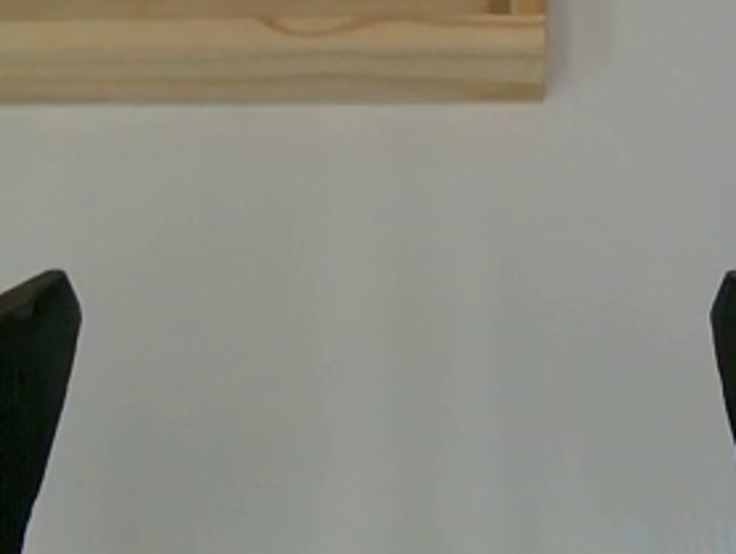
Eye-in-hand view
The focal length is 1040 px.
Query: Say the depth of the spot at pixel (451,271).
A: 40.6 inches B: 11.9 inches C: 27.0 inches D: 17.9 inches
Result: D
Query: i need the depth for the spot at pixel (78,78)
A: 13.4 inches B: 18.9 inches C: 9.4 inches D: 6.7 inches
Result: B
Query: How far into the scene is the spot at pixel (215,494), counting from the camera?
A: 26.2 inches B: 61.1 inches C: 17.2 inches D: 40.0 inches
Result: C
